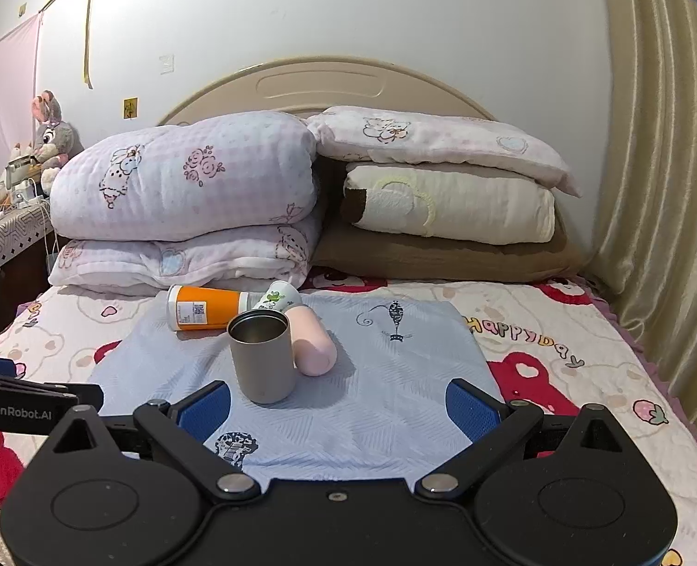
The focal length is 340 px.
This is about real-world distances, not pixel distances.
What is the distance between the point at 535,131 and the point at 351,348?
1.066 metres

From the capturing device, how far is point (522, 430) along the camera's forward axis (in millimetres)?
73

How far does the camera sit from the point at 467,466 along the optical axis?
2.34 inches

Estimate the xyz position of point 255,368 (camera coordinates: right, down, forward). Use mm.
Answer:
(-108, 99, 383)

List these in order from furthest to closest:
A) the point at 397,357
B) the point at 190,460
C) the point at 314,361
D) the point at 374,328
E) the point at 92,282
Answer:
the point at 92,282
the point at 374,328
the point at 397,357
the point at 314,361
the point at 190,460

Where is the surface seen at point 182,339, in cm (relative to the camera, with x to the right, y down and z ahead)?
(-28.2, 9.4, 53.3)

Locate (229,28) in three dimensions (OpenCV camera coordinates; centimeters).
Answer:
(-41.5, -92.5, 92.9)

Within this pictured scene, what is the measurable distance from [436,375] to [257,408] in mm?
256

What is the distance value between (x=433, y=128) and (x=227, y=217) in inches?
18.71

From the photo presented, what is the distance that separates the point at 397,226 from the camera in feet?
2.365

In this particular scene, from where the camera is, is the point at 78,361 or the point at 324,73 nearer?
the point at 78,361

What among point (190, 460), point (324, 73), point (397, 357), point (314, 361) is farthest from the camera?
point (324, 73)

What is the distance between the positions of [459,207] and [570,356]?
0.378 m

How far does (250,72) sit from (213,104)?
0.169 m

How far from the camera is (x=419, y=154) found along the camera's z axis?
0.683 meters

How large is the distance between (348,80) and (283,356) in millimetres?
935

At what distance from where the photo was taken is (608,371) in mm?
495

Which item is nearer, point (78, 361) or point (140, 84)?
point (78, 361)

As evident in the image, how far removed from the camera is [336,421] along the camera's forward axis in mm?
397

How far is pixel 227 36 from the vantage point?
946mm

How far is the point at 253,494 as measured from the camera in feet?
0.171

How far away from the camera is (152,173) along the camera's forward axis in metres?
0.573

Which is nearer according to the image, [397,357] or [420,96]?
[397,357]
